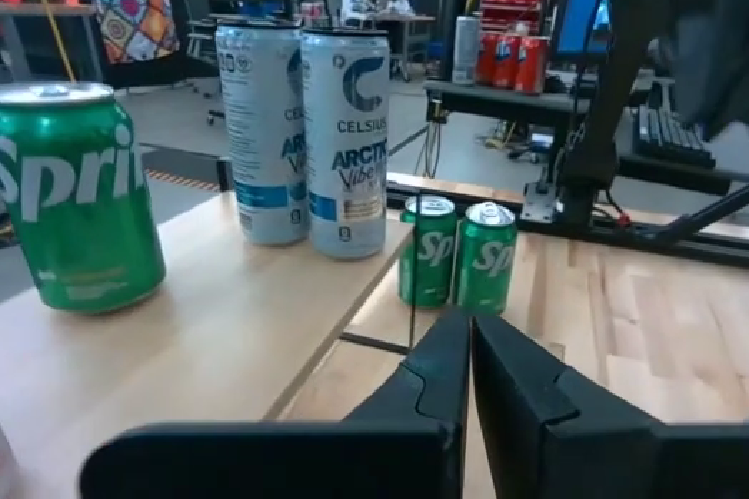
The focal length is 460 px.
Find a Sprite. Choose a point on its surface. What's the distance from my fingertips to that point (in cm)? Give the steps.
Where the fingertips would meet: at (470, 326), depth ~ 11.0 cm
Sprite: at (72, 199), depth ~ 23.0 cm
Forward = object depth - fingertip depth = 23.0 - 11.0 = 12.0 cm
Right of the fingertips ~ -18.8 cm
Down from the fingertips ~ -4.2 cm
Total distance = sqrt(forward**2 + right**2 + down**2) = sqrt(12.0**2 + (-18.8)**2 + (-4.2)**2) = 22.7 cm
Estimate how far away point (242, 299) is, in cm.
29.2
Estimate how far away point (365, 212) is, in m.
0.33
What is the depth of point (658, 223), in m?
0.78
